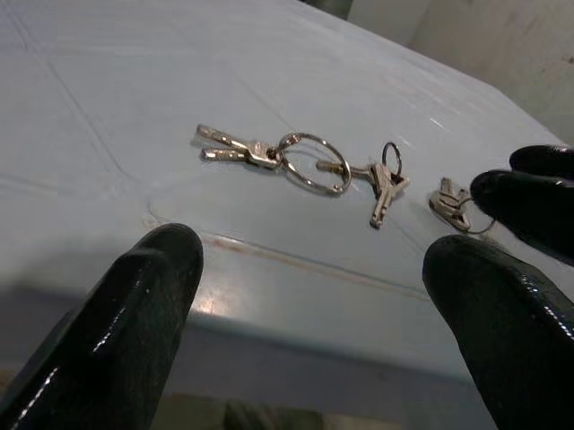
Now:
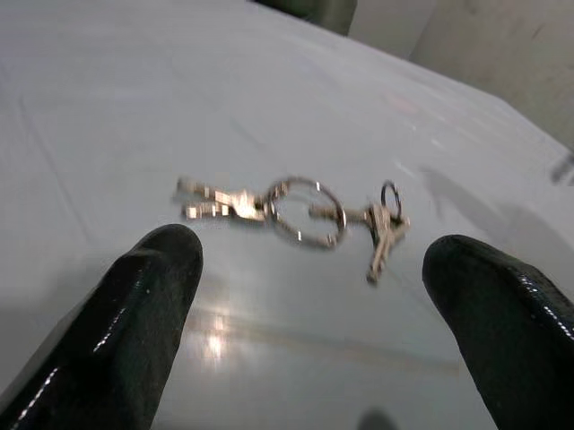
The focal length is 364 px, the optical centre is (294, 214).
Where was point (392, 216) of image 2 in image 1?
[392, 174]
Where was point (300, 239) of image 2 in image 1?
[308, 185]
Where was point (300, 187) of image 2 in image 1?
[308, 142]
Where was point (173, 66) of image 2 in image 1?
[183, 32]
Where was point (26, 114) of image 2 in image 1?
[51, 60]
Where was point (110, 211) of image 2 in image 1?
[137, 148]
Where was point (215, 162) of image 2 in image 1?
[229, 116]
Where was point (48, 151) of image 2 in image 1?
[76, 94]
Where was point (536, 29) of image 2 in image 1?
[533, 20]
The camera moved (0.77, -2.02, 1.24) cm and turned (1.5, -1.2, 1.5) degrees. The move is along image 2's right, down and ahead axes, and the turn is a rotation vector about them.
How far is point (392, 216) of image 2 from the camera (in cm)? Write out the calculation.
Match in image 1: (392, 174)
Lens distortion: small
Without the rotation = (392, 174) rotated by (-1.5, 1.2, -1.5) degrees = (399, 181)
Disparity in y = 181 − 216 = -35 px
Pixels from centre = 181 − 214 = -33 px
Depth = (focal length × move down − pixels from centre × move ahead) / disparity = (364 × (-2.02) − (-33) × 1.24) / (-35) = (-735.28 − (-40.92)) / (-35) = -694.36 / (-35) = 19.8 cm
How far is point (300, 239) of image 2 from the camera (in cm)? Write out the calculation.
Match in image 1: (308, 185)
Lens distortion: small
Without the rotation = (308, 185) rotated by (-1.5, 1.2, -1.5) degrees = (315, 194)
Disparity in y = 194 − 239 = -45 px
Pixels from centre = 194 − 214 = -20 px
Depth = (focal length × move down − pixels from centre × move ahead) / disparity = (364 × (-2.02) − (-20) × 1.24) / (-45) = (-735.28 − (-24.8)) / (-45) = -710.48 / (-45) = 15.8 cm
